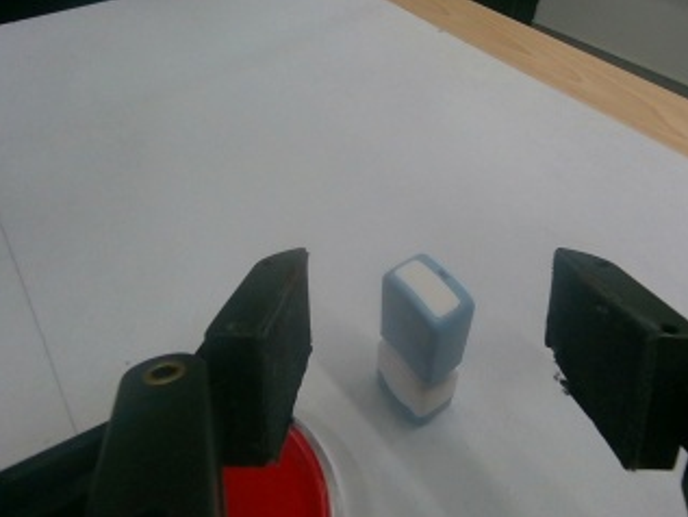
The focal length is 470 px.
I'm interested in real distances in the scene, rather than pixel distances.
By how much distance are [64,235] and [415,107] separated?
19.4cm

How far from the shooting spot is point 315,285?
0.197m

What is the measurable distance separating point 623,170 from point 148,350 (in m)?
0.238

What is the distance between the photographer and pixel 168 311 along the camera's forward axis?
193 millimetres

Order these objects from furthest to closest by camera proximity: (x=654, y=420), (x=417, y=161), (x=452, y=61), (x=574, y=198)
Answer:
(x=452, y=61) → (x=417, y=161) → (x=574, y=198) → (x=654, y=420)

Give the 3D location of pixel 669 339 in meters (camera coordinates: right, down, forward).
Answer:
(0.048, 0.012, 0.065)

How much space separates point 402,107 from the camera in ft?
0.912

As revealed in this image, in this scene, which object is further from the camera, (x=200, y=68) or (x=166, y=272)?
(x=200, y=68)

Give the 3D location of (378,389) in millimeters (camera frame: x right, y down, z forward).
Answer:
(12, 46, 165)

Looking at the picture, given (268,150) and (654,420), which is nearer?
(654,420)

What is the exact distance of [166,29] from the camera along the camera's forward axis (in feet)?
1.162

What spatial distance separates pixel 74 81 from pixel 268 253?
0.201 meters

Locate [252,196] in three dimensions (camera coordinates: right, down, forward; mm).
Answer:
(-43, -30, 233)

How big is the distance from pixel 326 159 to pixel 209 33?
17.1 cm

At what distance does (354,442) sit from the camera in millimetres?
154

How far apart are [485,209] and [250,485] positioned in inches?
6.05

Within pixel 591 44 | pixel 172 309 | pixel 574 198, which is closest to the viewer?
pixel 172 309

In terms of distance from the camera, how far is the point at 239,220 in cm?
22.4

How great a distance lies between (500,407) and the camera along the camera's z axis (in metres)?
0.158

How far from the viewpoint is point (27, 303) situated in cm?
20.0

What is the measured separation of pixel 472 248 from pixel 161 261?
0.135 metres

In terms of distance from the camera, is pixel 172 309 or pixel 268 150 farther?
pixel 268 150

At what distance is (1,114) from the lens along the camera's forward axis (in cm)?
29.0
